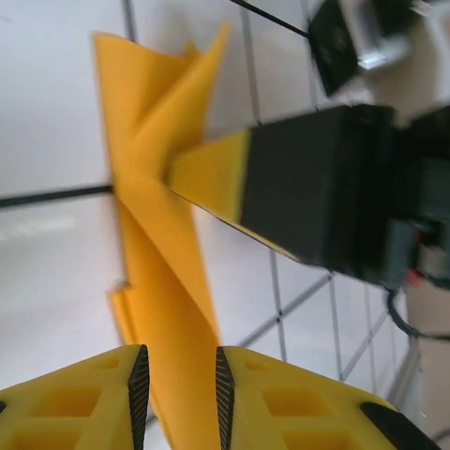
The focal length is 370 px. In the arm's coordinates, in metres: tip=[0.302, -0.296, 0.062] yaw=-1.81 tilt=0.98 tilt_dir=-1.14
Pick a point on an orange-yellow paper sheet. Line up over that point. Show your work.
Orange-yellow paper sheet: at (155, 93)
Spot straight below the gripper: (63, 332)
Gap right in the picture ≈ 0.039 m
Gap up in the picture ≈ 0.098 m
Picture right, in the arm's axes = (cos(yaw), sin(yaw)) = (cos(-1.81), sin(-1.81)) = (-0.237, -0.972)
Picture up, in the arm's axes = (-sin(yaw), cos(yaw)) = (0.972, -0.237)
Move = gap right × picture right + gap up × picture up = 0.039 × (-0.237, -0.972) + 0.098 × (0.972, -0.237) = (0.086, -0.061) m
New position = tip + move = (0.302, -0.296) + (0.086, -0.061) = (0.388, -0.357) m
Length of the move = √(0.086² + (-0.061)²) = 0.105 m
Already lined up (within 0.02 m)? 0.105 ≥ 0.02, so no
